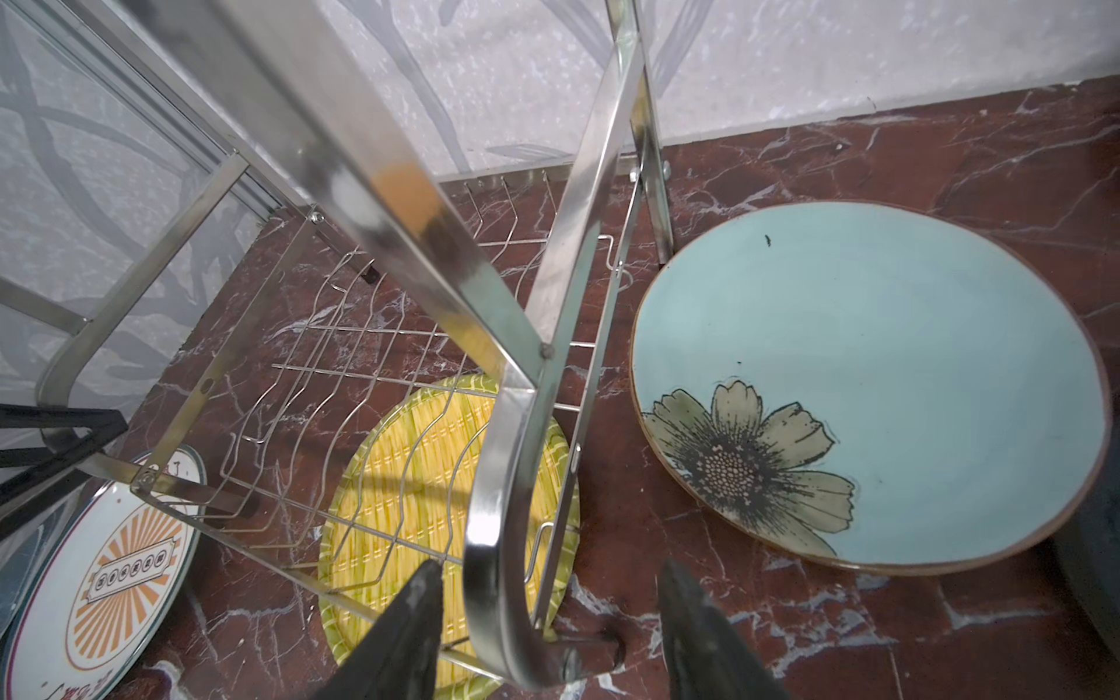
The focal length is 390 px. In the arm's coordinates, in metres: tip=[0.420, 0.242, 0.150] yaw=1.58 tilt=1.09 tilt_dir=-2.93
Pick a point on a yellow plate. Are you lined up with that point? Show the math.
Yellow plate: at (437, 421)
Where the gripper would land, going straight down: (641, 607)
Gap right in the image ~ -0.127 m
Gap up in the image ~ 0.110 m
Image right, in the arm's axes = (cos(yaw), sin(yaw)) = (cos(1.58), sin(1.58)) = (-0.009, 1.000)
Image up, in the arm's axes = (-sin(yaw), cos(yaw)) = (-1.000, -0.009)
Move = gap right * image right + gap up * image up = -0.127 * (-0.009, 1.000) + 0.110 * (-1.000, -0.009) = (-0.109, -0.128) m
Goal = tip + move = (0.420, 0.242) + (-0.109, -0.128) = (0.311, 0.114) m
Distance to move = sqrt((-0.109)**2 + (-0.128)**2) = 0.168 m
Lined up (within 0.02 m)? 0.168 >= 0.02, so no
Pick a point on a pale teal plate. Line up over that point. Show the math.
Pale teal plate: at (869, 382)
Where the gripper would land, going straight down: (641, 607)
Gap right in the image ~ 0.134 m
Gap up in the image ~ 0.091 m
Image right, in the arm's axes = (cos(yaw), sin(yaw)) = (cos(1.58), sin(1.58)) = (-0.009, 1.000)
Image up, in the arm's axes = (-sin(yaw), cos(yaw)) = (-1.000, -0.009)
Move = gap right * image right + gap up * image up = 0.134 * (-0.009, 1.000) + 0.091 * (-1.000, -0.009) = (-0.092, 0.133) m
Goal = tip + move = (0.420, 0.242) + (-0.092, 0.133) = (0.328, 0.375) m
Distance to move = sqrt((-0.092)**2 + 0.133**2) = 0.162 m
Already lined up (within 0.02 m)? 0.162 >= 0.02, so no
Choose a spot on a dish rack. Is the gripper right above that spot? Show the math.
Dish rack: at (476, 302)
Where the gripper would land, going straight down: (641, 607)
Gap right in the image ~ 0.004 m
Gap up in the image ~ 0.043 m
Image right, in the arm's axes = (cos(yaw), sin(yaw)) = (cos(1.58), sin(1.58)) = (-0.009, 1.000)
Image up, in the arm's axes = (-sin(yaw), cos(yaw)) = (-1.000, -0.009)
Move = gap right * image right + gap up * image up = 0.004 * (-0.009, 1.000) + 0.043 * (-1.000, -0.009) = (-0.043, 0.004) m
Goal = tip + move = (0.420, 0.242) + (-0.043, 0.004) = (0.377, 0.246) m
Distance to move = sqrt((-0.043)**2 + 0.004**2) = 0.043 m
Lined up (within 0.02 m)? 0.043 >= 0.02, so no
